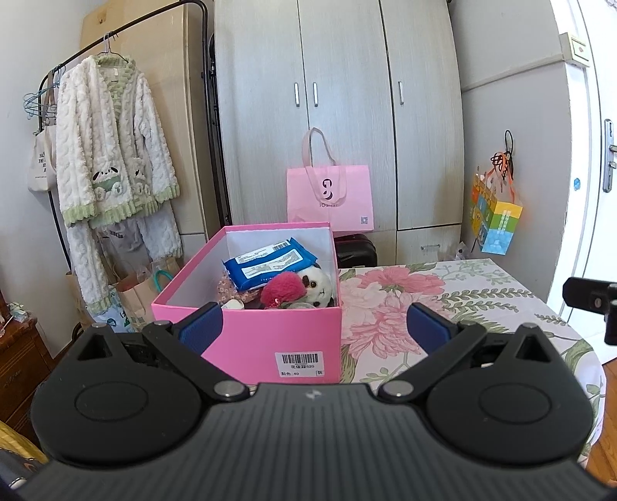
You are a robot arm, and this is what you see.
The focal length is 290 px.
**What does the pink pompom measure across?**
3.9 centimetres

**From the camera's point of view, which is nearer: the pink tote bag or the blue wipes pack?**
The blue wipes pack

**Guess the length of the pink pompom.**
6.2 centimetres

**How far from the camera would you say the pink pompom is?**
37.0 centimetres

